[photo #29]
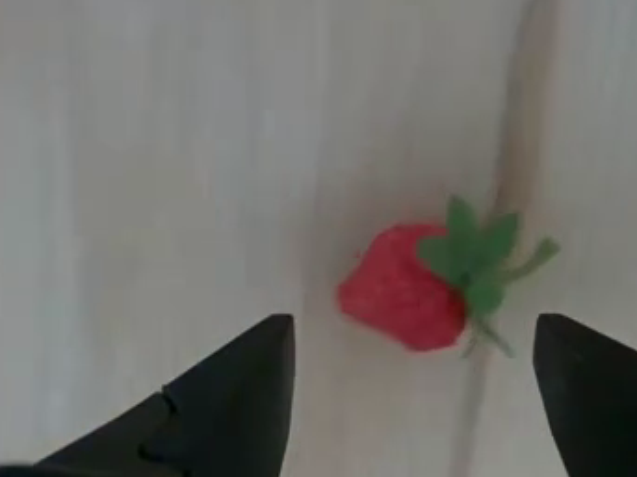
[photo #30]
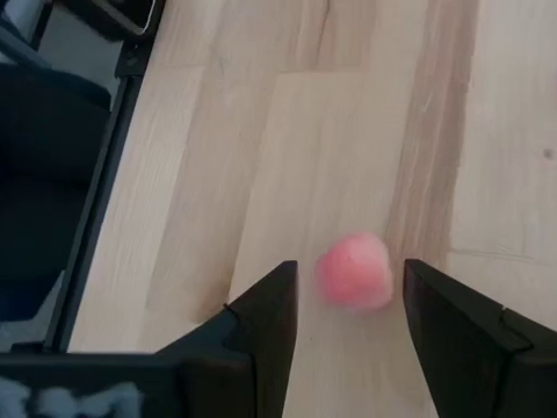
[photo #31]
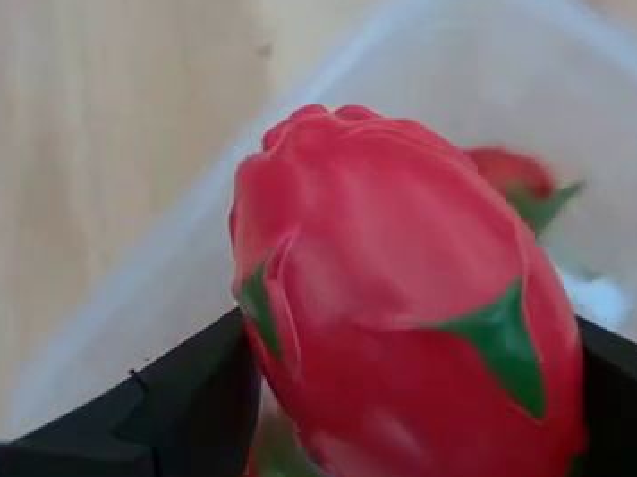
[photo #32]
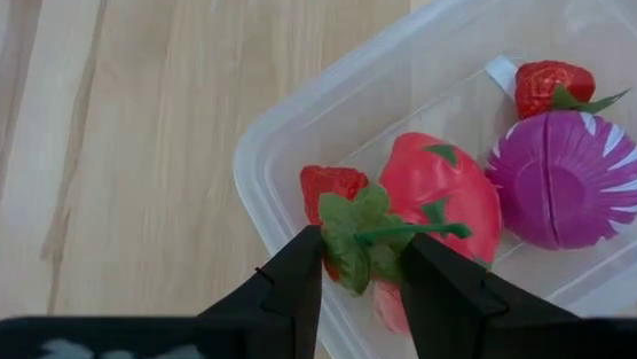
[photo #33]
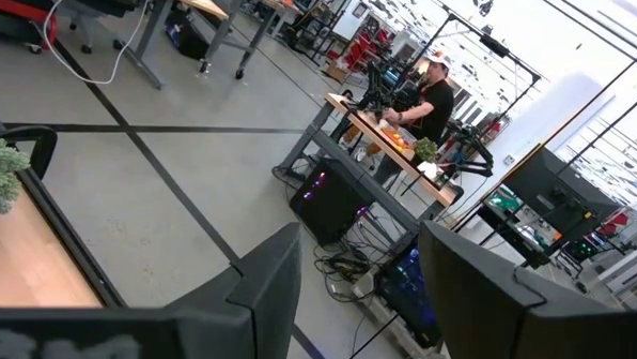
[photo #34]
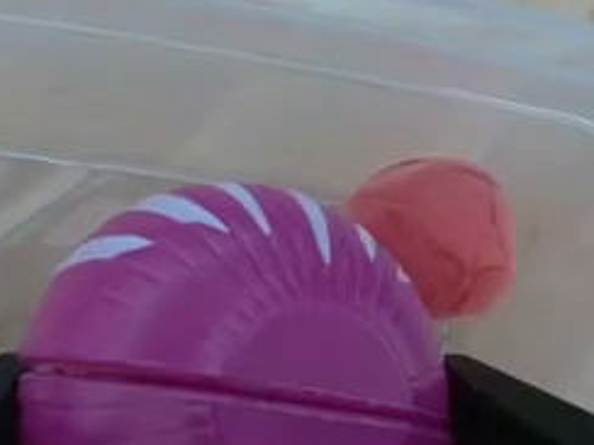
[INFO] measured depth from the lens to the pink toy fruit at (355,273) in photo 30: 14 centimeters.
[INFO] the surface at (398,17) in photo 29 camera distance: 15 centimeters.
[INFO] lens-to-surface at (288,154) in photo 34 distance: 16 centimeters.
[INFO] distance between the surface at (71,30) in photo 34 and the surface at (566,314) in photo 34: 12 centimeters.
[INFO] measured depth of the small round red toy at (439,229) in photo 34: 14 centimeters.
